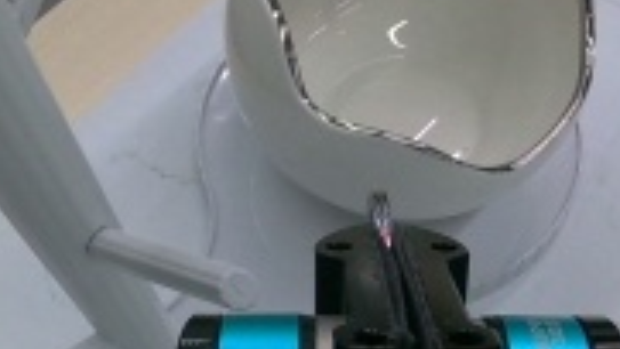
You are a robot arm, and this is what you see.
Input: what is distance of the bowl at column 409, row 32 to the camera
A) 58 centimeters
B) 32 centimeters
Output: B)
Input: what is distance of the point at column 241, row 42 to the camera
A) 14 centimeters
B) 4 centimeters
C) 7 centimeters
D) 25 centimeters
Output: D)
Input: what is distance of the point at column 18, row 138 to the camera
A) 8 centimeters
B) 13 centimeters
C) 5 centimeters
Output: B)
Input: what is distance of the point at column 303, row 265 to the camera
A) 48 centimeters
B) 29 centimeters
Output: B)
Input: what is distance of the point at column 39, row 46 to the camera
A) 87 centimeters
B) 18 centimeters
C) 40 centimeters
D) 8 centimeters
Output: C)
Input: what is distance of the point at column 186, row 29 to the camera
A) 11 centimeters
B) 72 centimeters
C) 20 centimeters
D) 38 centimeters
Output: D)
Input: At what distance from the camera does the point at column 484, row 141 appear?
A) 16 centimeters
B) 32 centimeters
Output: B)
